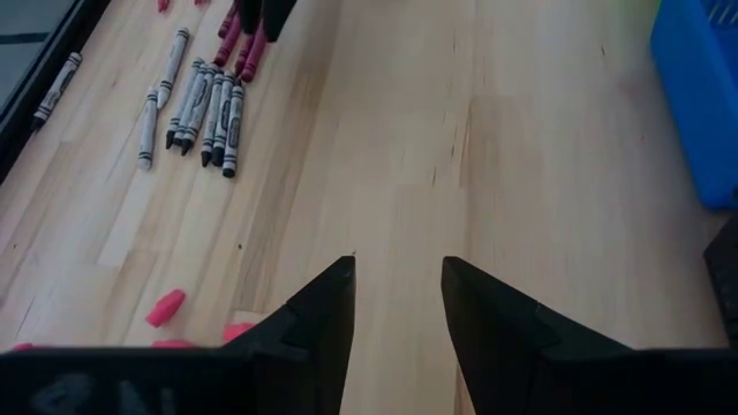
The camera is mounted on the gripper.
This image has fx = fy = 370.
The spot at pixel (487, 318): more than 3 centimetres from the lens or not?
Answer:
yes
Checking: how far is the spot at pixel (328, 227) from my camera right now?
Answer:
about 24.1 centimetres
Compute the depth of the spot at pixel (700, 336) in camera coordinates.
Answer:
about 17.9 centimetres
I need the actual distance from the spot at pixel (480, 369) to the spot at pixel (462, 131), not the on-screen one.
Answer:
about 19.4 centimetres
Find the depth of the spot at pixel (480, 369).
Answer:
about 8.1 centimetres
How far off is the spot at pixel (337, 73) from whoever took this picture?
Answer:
about 29.3 centimetres
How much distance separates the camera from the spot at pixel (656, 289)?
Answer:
about 19.1 centimetres
